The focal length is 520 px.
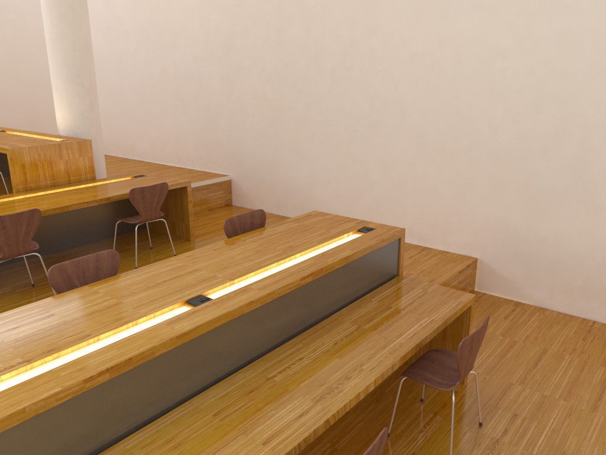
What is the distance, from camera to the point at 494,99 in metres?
4.30

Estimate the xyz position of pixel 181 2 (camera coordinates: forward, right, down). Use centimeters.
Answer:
(635, -146, -272)

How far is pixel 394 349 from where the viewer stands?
8.45ft

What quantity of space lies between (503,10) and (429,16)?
63 cm

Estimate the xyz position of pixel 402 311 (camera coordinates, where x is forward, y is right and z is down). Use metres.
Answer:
(2.98, 0.57, 0.48)

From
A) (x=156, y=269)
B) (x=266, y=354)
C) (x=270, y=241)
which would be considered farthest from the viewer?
(x=270, y=241)

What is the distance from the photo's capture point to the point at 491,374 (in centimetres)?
345

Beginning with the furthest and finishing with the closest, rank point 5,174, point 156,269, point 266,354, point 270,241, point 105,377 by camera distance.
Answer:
point 5,174 → point 270,241 → point 156,269 → point 266,354 → point 105,377

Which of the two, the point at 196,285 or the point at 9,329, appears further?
the point at 196,285

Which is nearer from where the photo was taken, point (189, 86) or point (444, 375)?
point (444, 375)

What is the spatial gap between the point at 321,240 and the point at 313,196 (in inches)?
99.8

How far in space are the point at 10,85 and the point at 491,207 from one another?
276 inches

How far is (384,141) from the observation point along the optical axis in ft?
16.5

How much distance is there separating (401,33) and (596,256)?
2.48 meters

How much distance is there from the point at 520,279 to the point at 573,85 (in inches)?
64.1

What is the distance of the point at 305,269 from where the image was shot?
275cm

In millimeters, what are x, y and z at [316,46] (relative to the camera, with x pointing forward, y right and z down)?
(5272, 140, -1816)

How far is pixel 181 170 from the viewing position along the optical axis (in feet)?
22.4

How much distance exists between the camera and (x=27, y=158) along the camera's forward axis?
4.57 meters

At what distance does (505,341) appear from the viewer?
387 cm

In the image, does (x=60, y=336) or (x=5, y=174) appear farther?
(x=5, y=174)

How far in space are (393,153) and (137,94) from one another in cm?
411

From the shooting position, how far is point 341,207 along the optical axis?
218 inches
